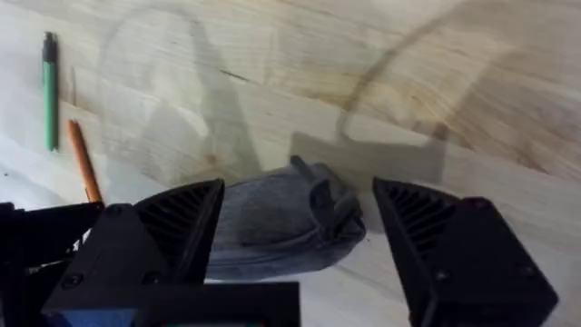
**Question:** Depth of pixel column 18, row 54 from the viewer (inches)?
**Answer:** Pixel column 18, row 54 sits about 16.1 in away.

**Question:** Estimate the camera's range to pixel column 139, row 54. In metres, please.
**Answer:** Approximately 0.326 m.

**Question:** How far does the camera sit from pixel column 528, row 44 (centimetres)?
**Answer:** I'd estimate 19.6 cm.

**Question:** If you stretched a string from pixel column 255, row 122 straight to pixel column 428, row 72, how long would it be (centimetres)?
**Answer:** Roughly 14.3 cm in a straight line.

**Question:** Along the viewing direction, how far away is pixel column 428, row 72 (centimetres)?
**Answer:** About 22.2 cm.

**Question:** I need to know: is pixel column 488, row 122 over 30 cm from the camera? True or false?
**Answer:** False.

